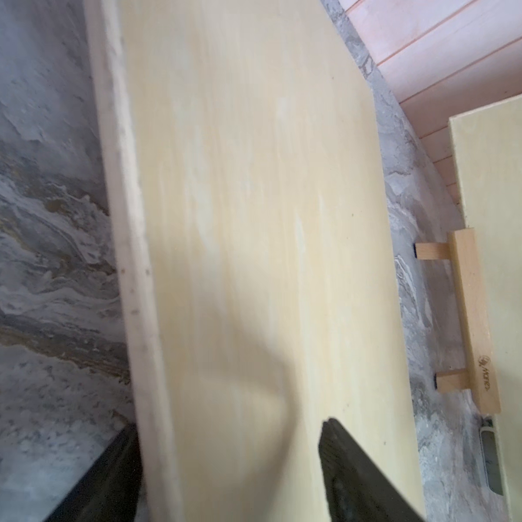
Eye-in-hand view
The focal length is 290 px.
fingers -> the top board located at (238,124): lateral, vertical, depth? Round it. 0.00 m right; 0.08 m up; 0.05 m forward
